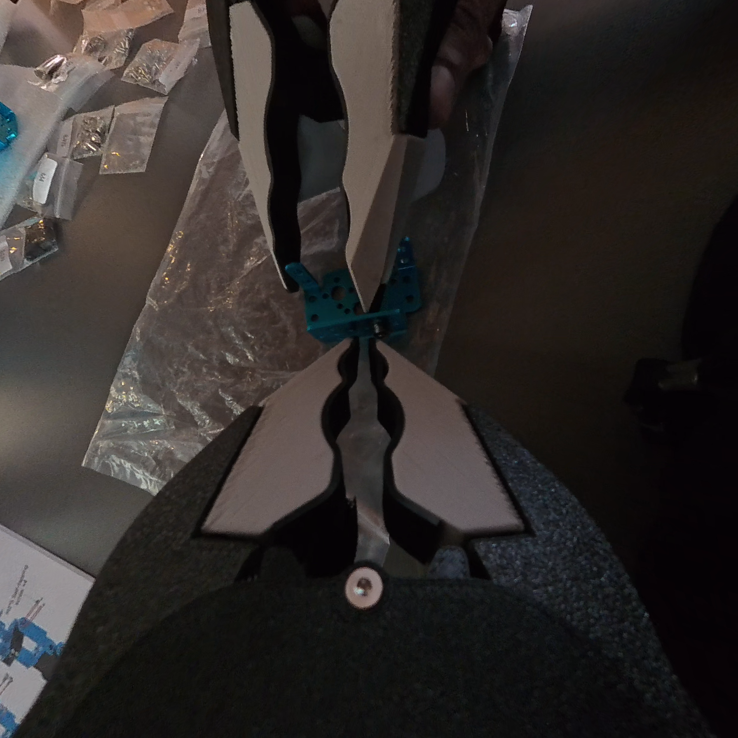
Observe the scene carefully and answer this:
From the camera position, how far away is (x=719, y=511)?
0.352 feet

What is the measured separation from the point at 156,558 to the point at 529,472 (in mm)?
77

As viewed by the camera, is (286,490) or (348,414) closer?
(286,490)

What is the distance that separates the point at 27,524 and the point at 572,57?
1.248 feet

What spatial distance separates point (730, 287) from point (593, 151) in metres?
0.083

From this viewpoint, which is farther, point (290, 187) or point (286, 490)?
point (290, 187)

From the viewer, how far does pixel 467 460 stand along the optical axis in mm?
78

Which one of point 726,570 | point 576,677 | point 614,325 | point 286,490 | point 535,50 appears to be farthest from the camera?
point 535,50

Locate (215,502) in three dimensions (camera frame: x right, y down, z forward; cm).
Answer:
(-3.2, 2.8, 6.8)

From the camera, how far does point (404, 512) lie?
71mm

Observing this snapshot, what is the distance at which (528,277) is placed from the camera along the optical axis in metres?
0.150

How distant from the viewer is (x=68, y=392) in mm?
198

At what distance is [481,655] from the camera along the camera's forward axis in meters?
0.044

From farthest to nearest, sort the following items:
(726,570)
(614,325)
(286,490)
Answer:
(614,325), (726,570), (286,490)

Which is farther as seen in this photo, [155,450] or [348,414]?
[155,450]

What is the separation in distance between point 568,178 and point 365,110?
10.8 centimetres

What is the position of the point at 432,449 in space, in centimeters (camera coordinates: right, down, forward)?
(1.5, 2.0, 8.1)

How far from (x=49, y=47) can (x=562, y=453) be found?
477mm

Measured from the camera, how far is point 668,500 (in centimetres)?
12.1

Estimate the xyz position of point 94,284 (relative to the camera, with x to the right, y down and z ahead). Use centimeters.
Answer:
(-17.5, -5.3, 21.1)

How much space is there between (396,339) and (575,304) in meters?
0.079

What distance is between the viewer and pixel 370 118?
102mm

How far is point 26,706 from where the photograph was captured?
6.36 inches
